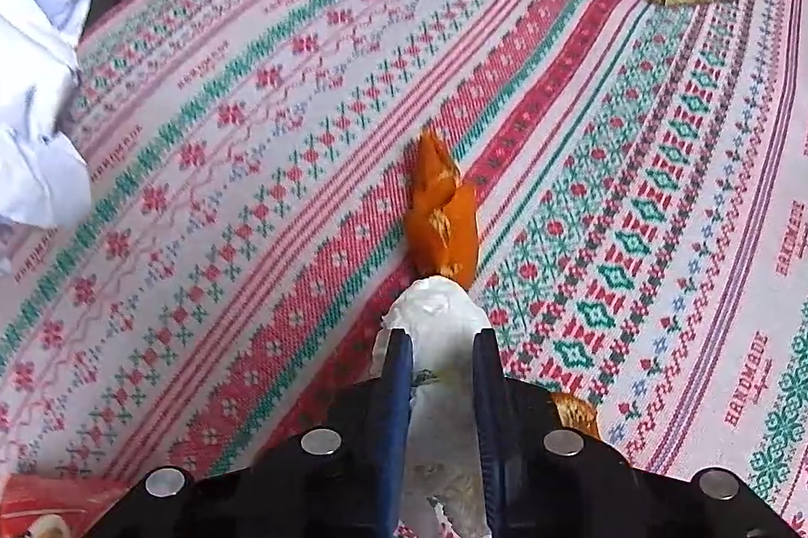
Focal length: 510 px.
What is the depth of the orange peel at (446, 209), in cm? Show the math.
True span: about 2.7 cm
Endpoints: (407, 209), (477, 209)
Span in the image = 477 - 407 = 70 px
Distance = focal length * true span / span in the image = 510 * 2.7 / 70 = 19.7 cm
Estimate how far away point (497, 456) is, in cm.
7.7
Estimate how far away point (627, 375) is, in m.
0.17
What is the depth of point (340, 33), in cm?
26.3
